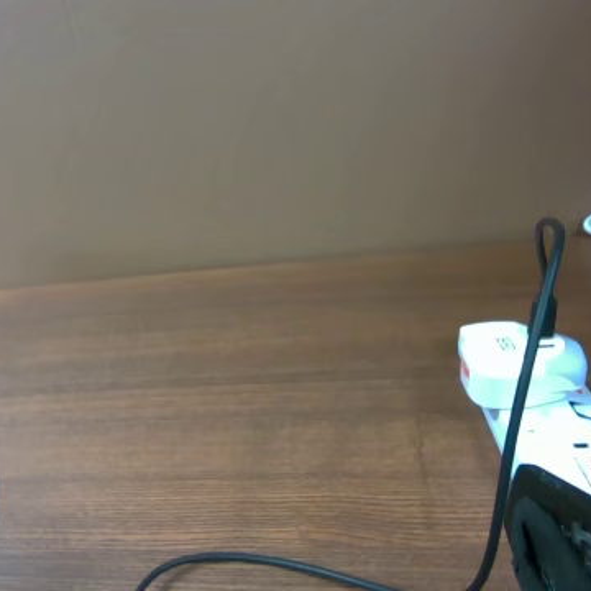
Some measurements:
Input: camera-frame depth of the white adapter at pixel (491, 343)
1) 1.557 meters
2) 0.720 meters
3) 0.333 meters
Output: 3) 0.333 meters
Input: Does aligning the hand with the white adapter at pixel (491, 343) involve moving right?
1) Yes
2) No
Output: 1) Yes
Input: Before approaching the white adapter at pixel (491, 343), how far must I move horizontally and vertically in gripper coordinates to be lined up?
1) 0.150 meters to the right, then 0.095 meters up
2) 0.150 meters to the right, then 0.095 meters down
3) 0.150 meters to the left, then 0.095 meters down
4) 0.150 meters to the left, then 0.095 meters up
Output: 2) 0.150 meters to the right, then 0.095 meters down
